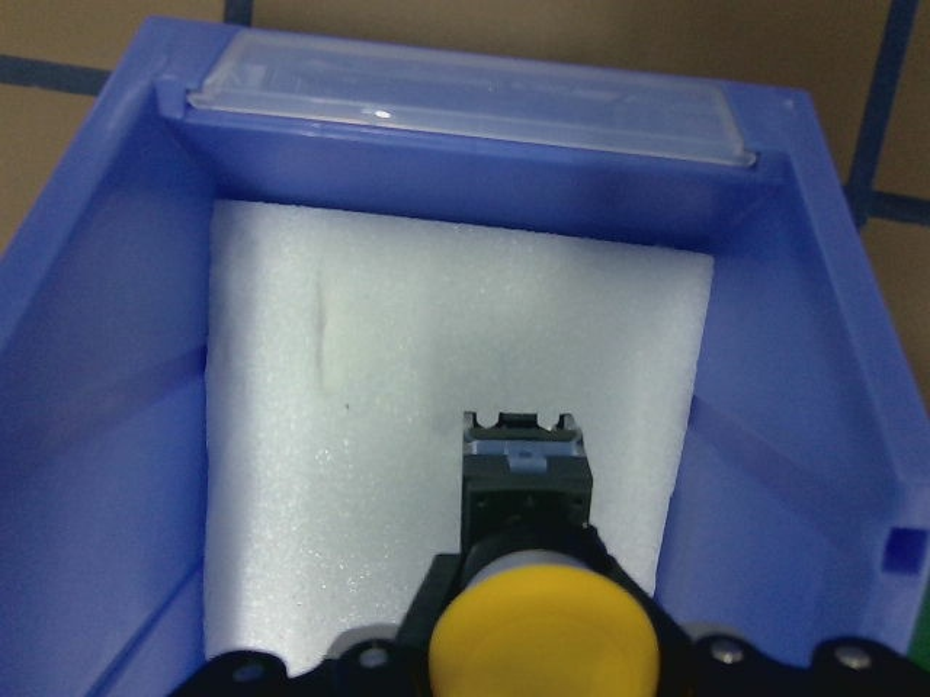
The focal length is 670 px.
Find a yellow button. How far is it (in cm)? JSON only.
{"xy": [538, 630], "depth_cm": 11.0}
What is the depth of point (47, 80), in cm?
24.2
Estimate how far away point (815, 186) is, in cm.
17.9
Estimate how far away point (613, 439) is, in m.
0.239
